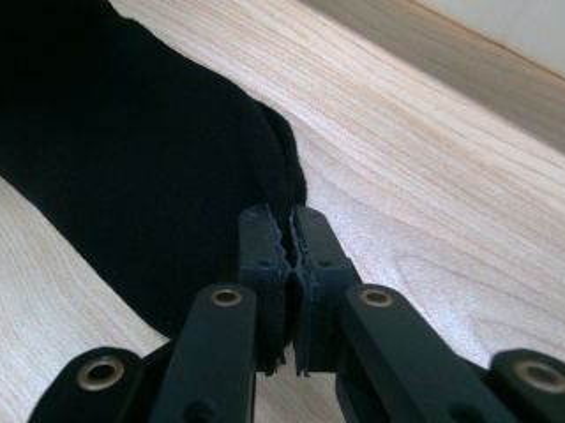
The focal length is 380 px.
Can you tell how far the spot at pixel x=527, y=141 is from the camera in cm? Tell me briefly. Around 13.3cm.
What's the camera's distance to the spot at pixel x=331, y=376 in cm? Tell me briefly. 11.2cm from the camera.
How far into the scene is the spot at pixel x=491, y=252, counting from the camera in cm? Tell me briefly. Estimated at 12.3cm.
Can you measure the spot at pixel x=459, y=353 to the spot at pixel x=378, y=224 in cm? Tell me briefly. About 4.4cm.
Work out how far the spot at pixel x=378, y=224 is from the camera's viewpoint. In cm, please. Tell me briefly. Around 12.8cm.
